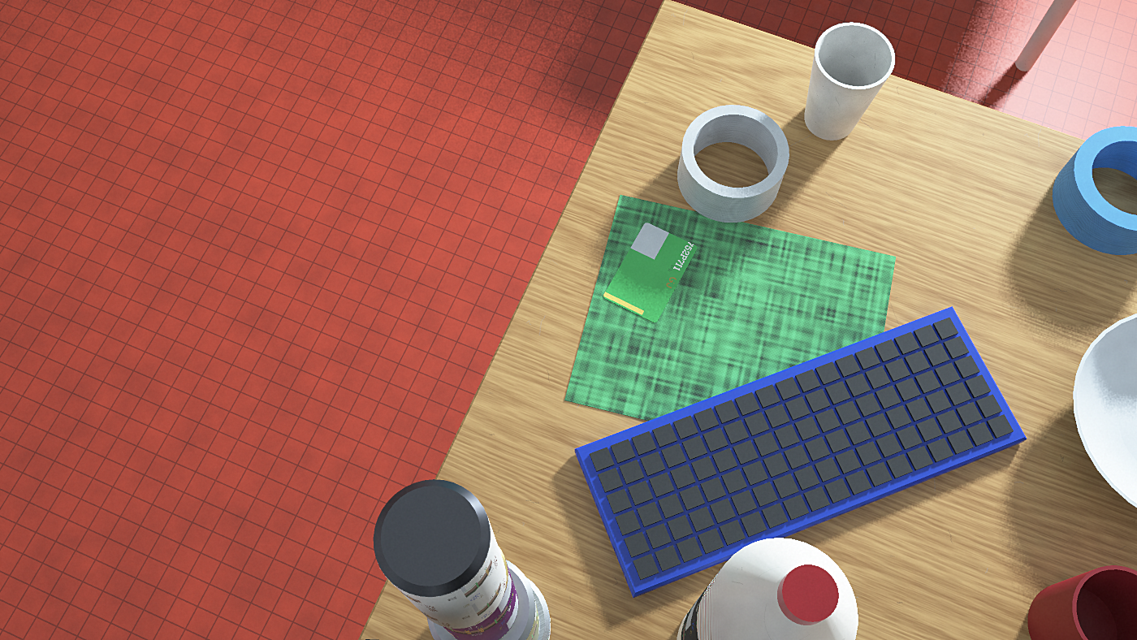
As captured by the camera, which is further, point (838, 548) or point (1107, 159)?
point (1107, 159)

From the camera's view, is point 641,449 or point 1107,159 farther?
point 1107,159

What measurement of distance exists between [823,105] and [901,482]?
0.343 meters

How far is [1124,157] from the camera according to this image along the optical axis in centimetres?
101.0

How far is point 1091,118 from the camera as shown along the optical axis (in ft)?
5.768

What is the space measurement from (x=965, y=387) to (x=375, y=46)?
1216 mm

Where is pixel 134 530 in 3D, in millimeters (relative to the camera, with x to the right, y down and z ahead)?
(-602, 292, 1515)

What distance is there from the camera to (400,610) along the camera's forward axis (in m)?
0.880

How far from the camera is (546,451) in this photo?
3.049 feet

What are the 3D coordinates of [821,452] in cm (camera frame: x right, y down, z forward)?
(21.1, 11.1, 91.0)

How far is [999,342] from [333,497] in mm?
937

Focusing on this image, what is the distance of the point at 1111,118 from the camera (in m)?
1.758

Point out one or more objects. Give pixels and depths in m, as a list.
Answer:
- can (441,552): 0.487 m
- cup (849,66): 1.015 m

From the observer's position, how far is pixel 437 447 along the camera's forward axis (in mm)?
1558

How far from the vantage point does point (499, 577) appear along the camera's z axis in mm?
561

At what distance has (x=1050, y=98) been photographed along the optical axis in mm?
1773

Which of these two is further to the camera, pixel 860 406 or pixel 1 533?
pixel 1 533

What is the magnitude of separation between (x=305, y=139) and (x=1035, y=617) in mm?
1299
